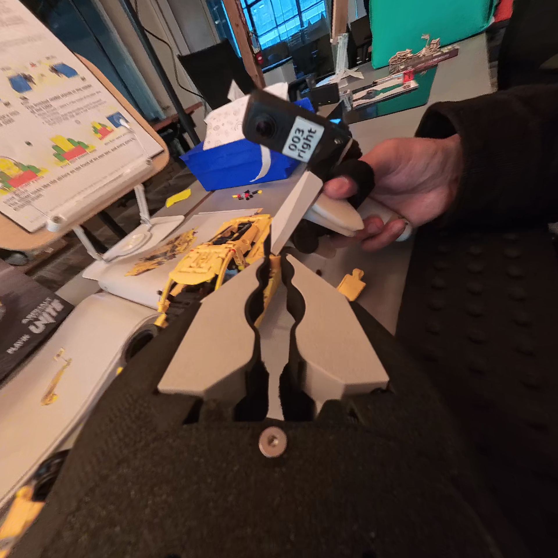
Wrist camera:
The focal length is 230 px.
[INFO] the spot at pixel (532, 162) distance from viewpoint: 17.6 cm
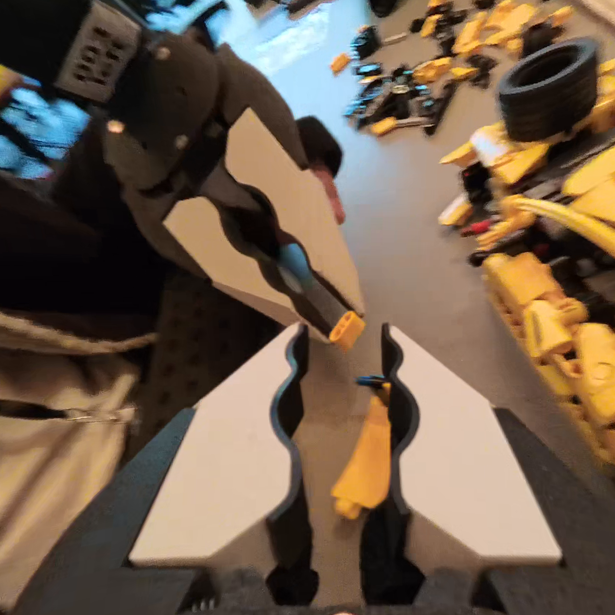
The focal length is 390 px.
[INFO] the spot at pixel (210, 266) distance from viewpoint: 19.1 cm
